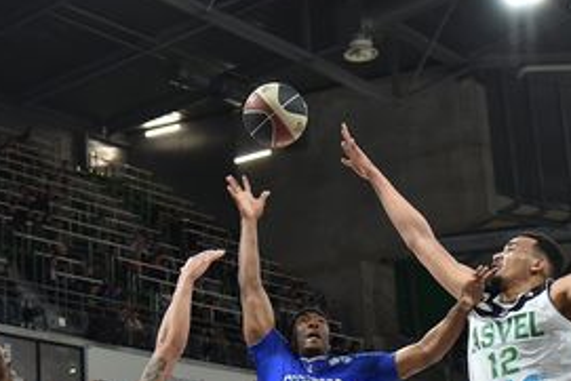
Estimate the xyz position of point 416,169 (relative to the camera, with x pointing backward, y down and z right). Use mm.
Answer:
(-35449, -512, 3191)

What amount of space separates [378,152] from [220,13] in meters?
9.08

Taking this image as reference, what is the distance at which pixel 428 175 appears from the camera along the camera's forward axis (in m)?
35.2

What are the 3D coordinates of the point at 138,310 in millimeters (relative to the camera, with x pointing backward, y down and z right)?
(-29643, 2465, -3029)

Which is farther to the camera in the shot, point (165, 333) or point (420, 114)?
point (420, 114)

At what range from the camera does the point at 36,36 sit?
32.2 meters

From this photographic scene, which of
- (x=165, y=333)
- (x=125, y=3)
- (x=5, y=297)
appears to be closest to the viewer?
(x=165, y=333)

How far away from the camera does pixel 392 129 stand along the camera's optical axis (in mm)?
35966

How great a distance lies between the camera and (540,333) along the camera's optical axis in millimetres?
6658

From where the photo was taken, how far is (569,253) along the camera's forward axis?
3723 cm

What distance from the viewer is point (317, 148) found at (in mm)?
36942

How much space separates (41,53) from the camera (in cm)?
3315

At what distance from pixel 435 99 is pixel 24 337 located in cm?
1315

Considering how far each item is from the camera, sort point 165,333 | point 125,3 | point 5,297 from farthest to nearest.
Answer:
point 125,3 → point 5,297 → point 165,333

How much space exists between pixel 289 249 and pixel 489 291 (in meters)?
30.1

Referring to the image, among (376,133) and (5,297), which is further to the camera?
(376,133)

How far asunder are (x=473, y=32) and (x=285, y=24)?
14.9ft

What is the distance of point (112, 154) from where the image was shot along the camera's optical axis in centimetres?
3752

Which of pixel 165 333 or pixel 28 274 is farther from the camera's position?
pixel 28 274

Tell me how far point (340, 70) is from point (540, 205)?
6.96 meters

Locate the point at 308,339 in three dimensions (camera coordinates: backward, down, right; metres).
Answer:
(-7.97, 0.83, 0.13)

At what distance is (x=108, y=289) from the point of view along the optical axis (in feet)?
97.0

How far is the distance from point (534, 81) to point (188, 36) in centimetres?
905
